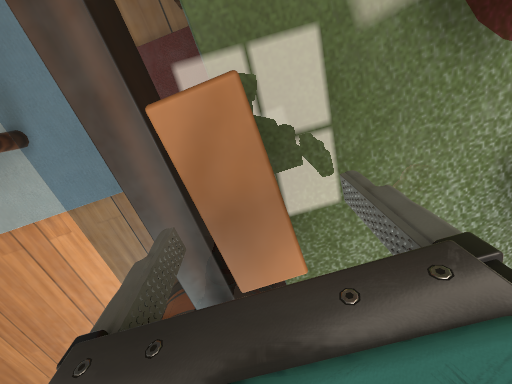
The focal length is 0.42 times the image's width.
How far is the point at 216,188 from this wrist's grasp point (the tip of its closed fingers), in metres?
0.034

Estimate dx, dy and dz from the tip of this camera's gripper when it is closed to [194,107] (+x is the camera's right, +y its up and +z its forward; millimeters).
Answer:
(-38, 64, -15)

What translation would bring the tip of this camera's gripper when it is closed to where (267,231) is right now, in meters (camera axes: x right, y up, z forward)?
(0.007, -0.015, 0.021)

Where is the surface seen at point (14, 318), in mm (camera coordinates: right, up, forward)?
(-1312, -687, 1257)

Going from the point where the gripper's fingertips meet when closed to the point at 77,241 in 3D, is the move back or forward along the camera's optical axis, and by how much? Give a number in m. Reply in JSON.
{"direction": "forward", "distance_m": 0.931}

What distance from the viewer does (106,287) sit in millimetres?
1197

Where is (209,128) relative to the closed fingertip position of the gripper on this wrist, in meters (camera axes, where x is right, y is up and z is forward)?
(-0.030, 0.053, -0.010)

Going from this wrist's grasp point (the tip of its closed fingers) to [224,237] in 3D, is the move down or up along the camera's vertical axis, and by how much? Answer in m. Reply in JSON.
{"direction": "down", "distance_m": 0.020}

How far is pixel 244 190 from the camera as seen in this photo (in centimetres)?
15.9

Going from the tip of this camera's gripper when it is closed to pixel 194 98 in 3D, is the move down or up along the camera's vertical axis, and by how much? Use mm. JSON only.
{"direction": "up", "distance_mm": 69}

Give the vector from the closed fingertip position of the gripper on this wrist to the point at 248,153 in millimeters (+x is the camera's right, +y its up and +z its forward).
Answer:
(-6, 39, -3)

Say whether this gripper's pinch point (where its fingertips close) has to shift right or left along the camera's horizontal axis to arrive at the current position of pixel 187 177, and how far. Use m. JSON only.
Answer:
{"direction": "left", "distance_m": 0.047}

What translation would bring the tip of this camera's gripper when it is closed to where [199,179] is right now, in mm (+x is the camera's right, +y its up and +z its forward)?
(-39, 23, 3)

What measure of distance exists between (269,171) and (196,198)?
54 mm

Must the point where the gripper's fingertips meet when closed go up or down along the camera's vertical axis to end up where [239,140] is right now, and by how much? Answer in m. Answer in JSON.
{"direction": "up", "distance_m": 0.047}

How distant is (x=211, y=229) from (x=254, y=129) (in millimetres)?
78

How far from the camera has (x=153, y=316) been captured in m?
0.107

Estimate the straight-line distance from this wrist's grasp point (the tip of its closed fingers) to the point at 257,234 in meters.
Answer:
0.028

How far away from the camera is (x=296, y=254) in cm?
18.2

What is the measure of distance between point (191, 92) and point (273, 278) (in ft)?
0.492
